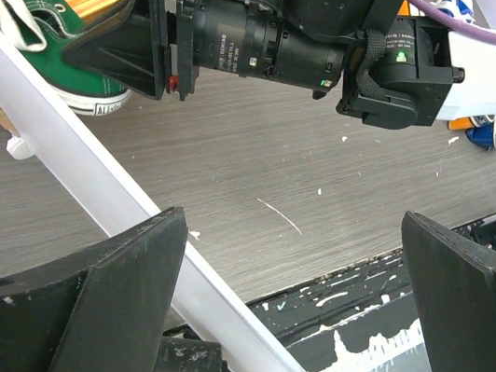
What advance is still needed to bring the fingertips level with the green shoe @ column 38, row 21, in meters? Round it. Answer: Around 0.19 meters
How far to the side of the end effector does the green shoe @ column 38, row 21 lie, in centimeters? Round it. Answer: Left: 21 centimeters
